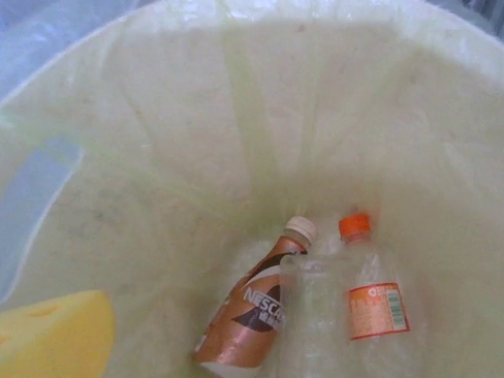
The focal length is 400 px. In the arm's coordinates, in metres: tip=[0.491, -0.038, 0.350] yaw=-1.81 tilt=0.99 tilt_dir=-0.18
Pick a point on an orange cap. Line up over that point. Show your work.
Orange cap: pixel (354, 225)
Where the gripper would land: (347, 370)
Error right in the image ~ 0.016 m
Error up in the image ~ 0.128 m
Image right, in the arm's axes = (cos(yaw), sin(yaw)) = (cos(-1.81), sin(-1.81)) = (-0.237, -0.972)
Image up, in the arm's axes = (-sin(yaw), cos(yaw)) = (0.972, -0.237)
Move = error right * image right + error up * image up = 0.016 * (-0.237, -0.972) + 0.128 * (0.972, -0.237) = (0.121, -0.046) m
New position = tip + move = (0.491, -0.038) + (0.121, -0.046) = (0.612, -0.084) m
Distance to move = sqrt(0.121**2 + (-0.046)**2) = 0.129 m
Lined up before moving (within 0.02 m)? 0.129 >= 0.02, so no
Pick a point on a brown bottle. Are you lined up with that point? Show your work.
Brown bottle: pixel (247, 319)
Where the gripper would land: (347, 370)
Error right in the image ~ -0.082 m
Error up in the image ~ 0.040 m
Image right, in the arm's axes = (cos(yaw), sin(yaw)) = (cos(-1.81), sin(-1.81)) = (-0.237, -0.972)
Image up, in the arm's axes = (-sin(yaw), cos(yaw)) = (0.972, -0.237)
Move = error right * image right + error up * image up = -0.082 * (-0.237, -0.972) + 0.040 * (0.972, -0.237) = (0.058, 0.070) m
New position = tip + move = (0.491, -0.038) + (0.058, 0.070) = (0.549, 0.032) m
Distance to move = sqrt(0.058**2 + 0.070**2) = 0.091 m
Lined up (within 0.02 m)? 0.091 >= 0.02, so no
